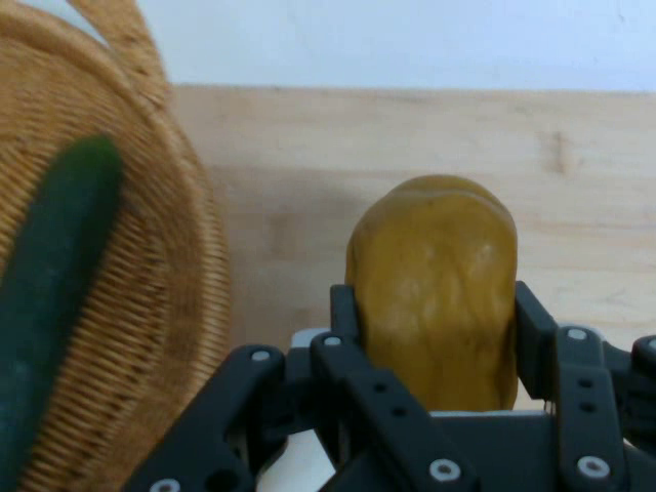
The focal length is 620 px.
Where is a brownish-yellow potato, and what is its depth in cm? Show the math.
Position in the image: (436, 287)
Edge pixels: (355, 292), (515, 292)
Size in the image = 515 - 355 = 160 px
Physical size ≈ 4.4 cm
Distance from the camera = focal length × physical size / size in the image = 620 × 4.4 / 160 = 17.1 cm
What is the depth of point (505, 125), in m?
0.323
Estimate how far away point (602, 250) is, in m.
0.309
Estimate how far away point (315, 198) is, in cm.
32.4
